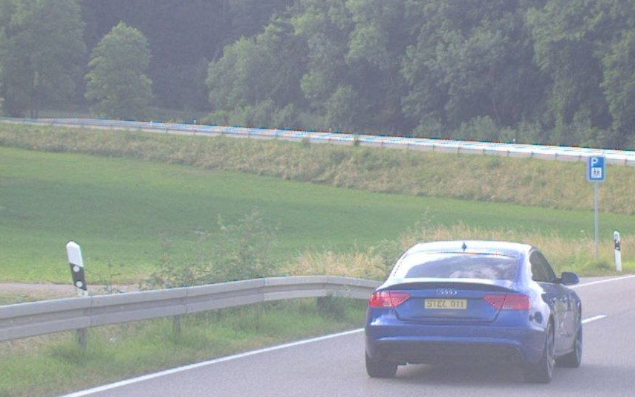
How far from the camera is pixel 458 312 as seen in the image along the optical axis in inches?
924

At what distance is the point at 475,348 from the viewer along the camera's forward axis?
2339 centimetres

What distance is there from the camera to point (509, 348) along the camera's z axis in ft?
76.6

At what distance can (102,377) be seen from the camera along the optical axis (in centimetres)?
2335

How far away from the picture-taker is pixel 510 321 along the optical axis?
23331 mm

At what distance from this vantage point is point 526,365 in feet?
78.7

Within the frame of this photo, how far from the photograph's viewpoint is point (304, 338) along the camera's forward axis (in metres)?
31.7

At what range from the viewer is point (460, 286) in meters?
23.5

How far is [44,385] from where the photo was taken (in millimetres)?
21768
